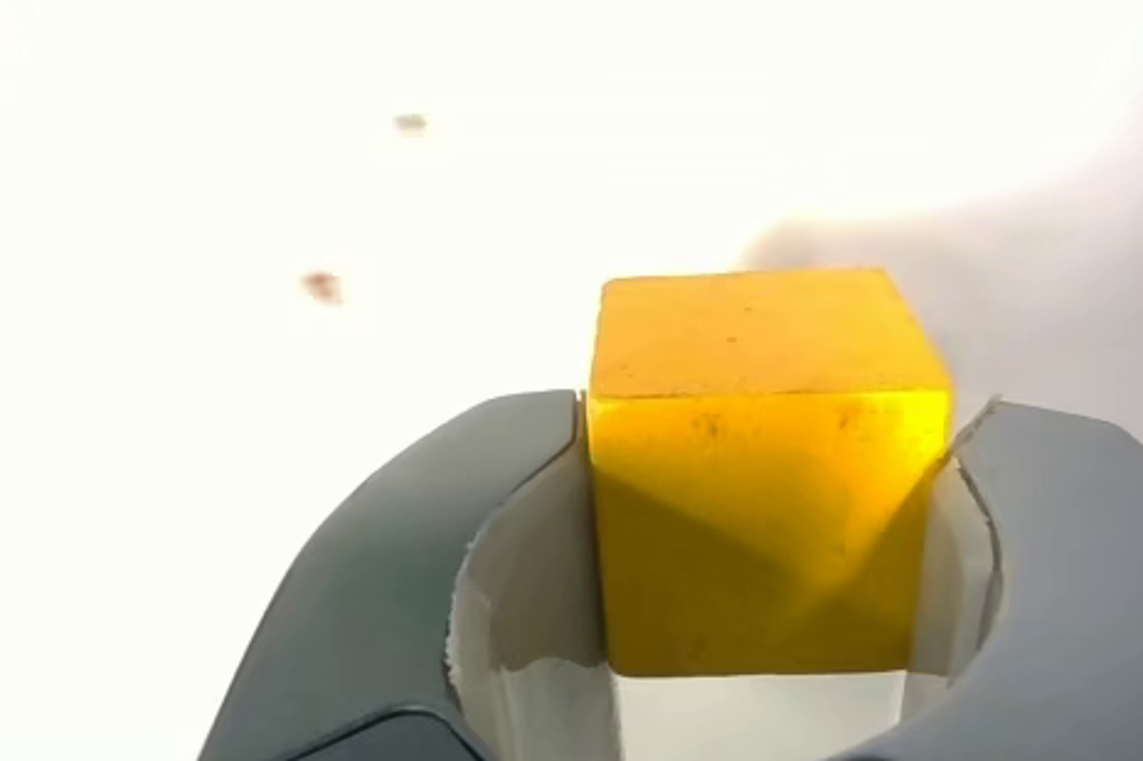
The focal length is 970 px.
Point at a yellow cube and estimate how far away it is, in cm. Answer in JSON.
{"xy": [764, 464], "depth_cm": 10.1}
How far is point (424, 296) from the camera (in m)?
0.201
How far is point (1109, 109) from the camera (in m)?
0.168
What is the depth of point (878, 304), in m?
0.115
